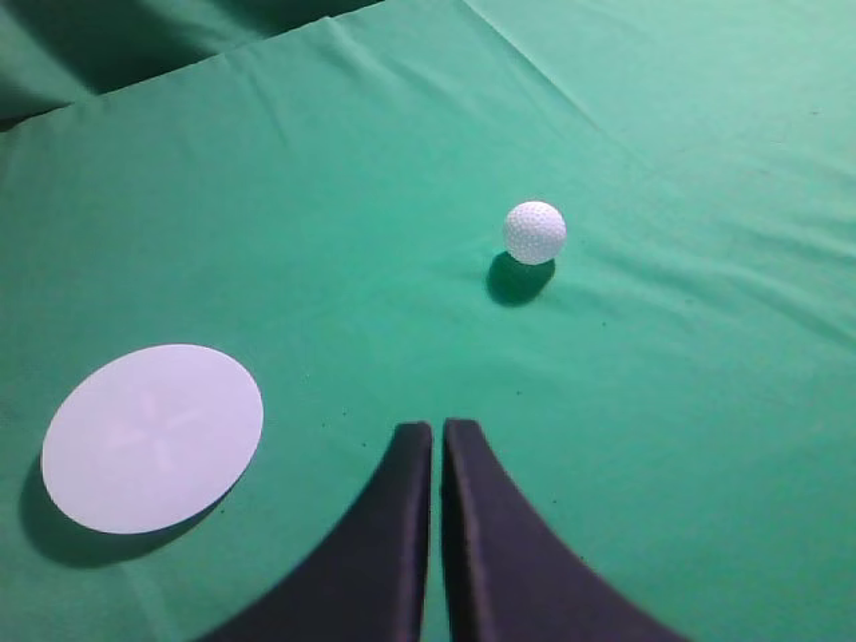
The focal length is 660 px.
range to the white round plate at column 155, row 435 ... 37.5 centimeters.
breadth of the golf ball at column 537, row 233 ... 3.8 centimeters.
estimated depth of the golf ball at column 537, row 233 ... 40.2 centimeters.
